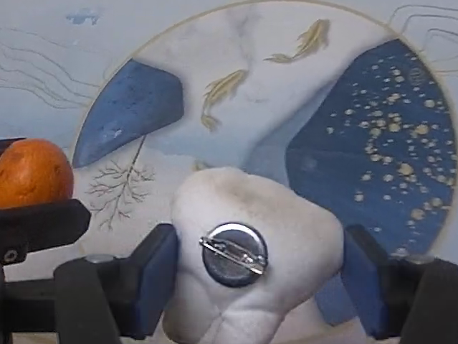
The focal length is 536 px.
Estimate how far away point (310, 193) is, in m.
0.297
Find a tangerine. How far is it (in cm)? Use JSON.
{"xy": [31, 172], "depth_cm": 17.4}
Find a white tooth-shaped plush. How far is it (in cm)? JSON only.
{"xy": [256, 250], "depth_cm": 12.6}
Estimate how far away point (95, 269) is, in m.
0.094
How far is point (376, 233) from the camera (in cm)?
27.7
